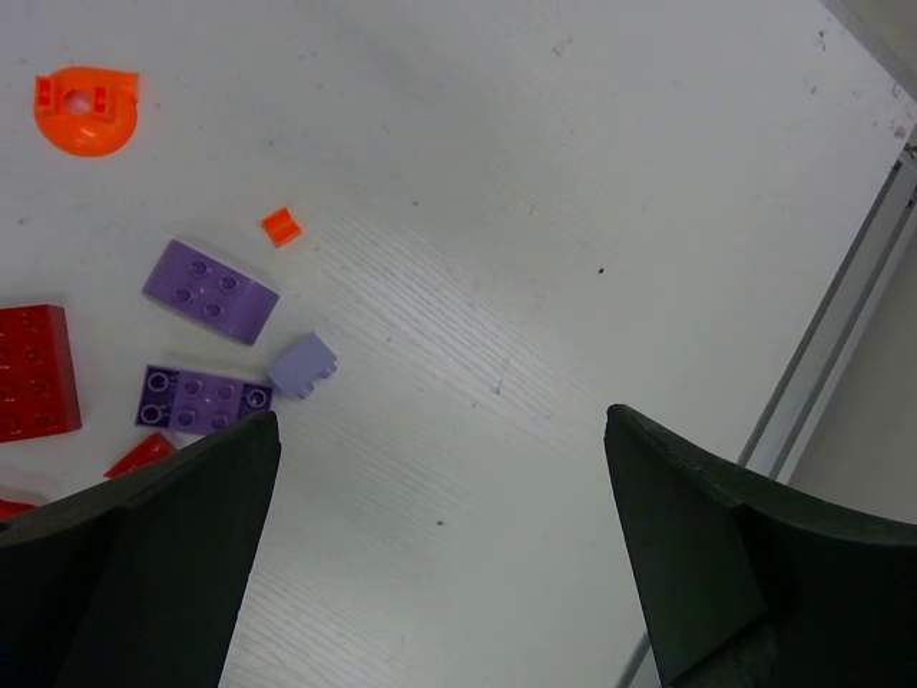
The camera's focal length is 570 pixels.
Suppose the photo fades out column by column, beginning on the right. Is the purple bricks gone before the middle of the picture?
a: yes
b: no
Answer: b
Say someone nudges the purple bricks straight toward the middle of the picture. Would it slide left or right?
a: right
b: left
Answer: a
